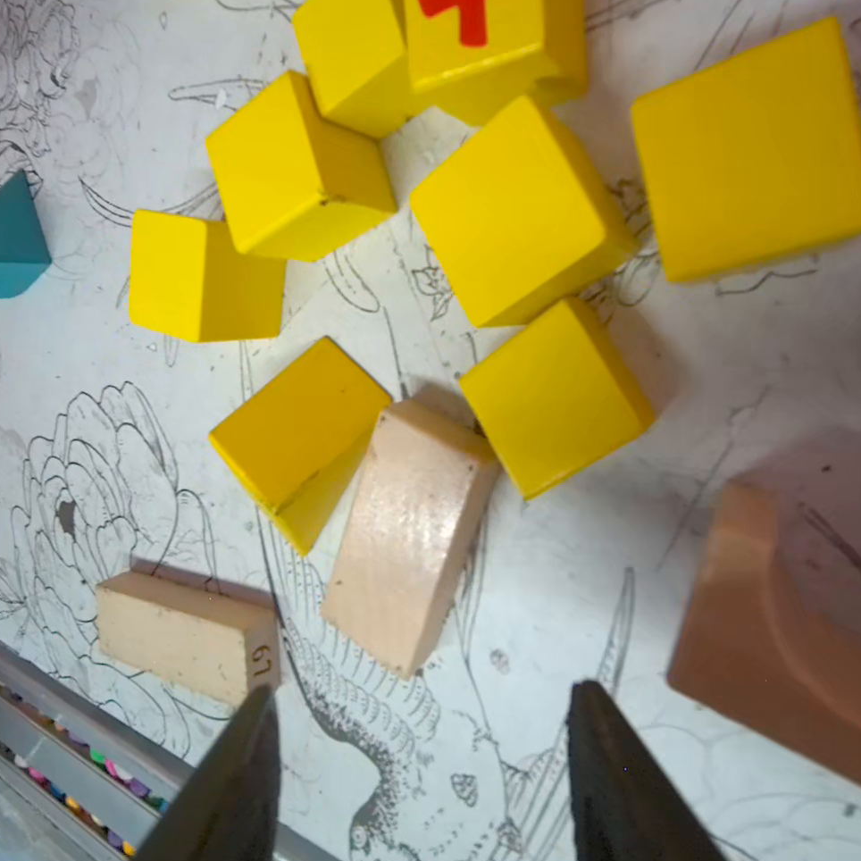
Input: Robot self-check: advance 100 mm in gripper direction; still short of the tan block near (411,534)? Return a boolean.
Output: false
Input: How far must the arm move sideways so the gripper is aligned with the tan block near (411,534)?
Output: left by 3 mm
